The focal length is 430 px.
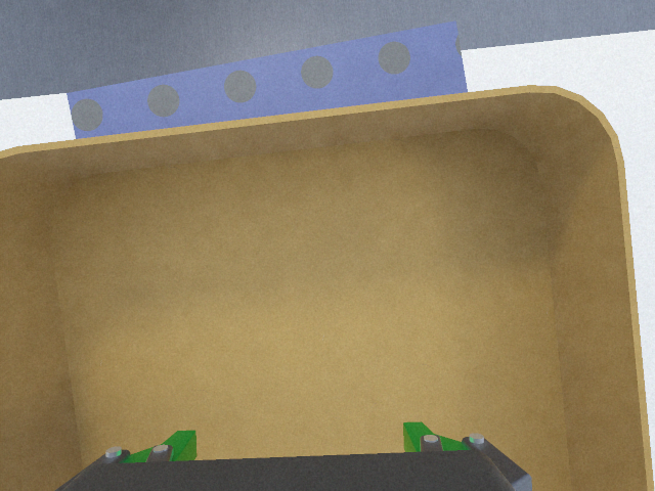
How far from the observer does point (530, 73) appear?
246 millimetres

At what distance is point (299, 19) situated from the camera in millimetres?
1154

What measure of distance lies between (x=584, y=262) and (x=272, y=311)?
6.52 inches

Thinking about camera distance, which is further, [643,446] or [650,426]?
[650,426]

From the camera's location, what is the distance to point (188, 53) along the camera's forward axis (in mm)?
1158

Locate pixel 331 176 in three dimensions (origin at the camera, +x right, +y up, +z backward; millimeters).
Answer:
(2, 40, -244)

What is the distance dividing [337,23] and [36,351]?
3.780 feet

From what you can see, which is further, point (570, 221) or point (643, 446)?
point (570, 221)

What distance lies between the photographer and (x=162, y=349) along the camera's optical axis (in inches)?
9.78

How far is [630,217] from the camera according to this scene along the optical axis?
0.249 metres

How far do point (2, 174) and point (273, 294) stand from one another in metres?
0.141

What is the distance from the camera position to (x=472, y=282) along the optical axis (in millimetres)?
247

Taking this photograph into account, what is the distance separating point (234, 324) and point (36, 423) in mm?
109

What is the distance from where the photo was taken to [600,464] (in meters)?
0.219

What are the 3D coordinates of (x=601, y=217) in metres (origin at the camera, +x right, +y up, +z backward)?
(0.125, 0.013, -0.195)

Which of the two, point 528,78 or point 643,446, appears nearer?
point 643,446

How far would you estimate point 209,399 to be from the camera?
9.82 inches

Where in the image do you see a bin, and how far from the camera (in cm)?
(328, 289), 24.7 cm
